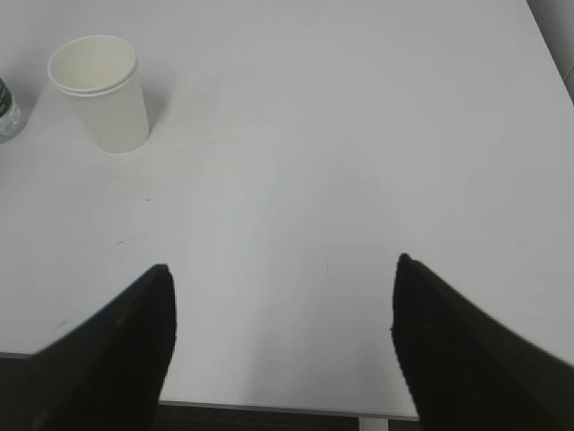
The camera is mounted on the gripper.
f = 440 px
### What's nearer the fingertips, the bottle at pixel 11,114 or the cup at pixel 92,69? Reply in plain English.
The cup.

